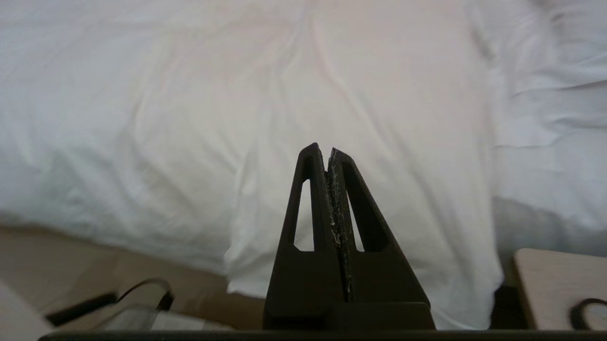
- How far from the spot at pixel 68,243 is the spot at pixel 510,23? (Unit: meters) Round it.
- Close to 1.40 m.
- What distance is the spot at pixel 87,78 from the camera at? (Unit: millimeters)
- 598 mm, roughly.
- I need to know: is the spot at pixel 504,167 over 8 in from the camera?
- yep
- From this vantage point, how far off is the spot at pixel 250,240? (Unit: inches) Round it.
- Its depth is about 17 in.
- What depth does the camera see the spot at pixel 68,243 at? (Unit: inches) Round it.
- Maybe 41 in.
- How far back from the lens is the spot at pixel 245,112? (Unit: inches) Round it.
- Its depth is about 20 in.
